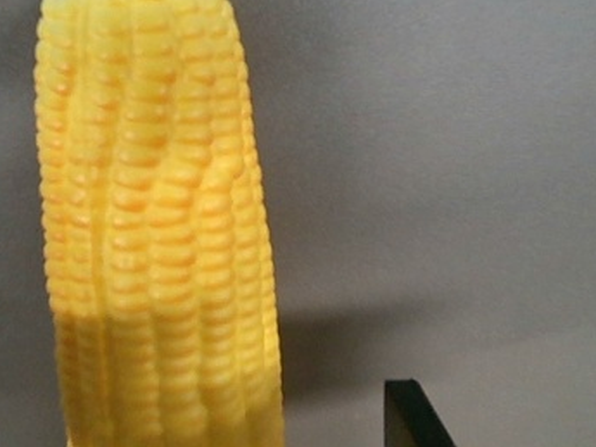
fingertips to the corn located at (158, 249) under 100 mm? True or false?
true

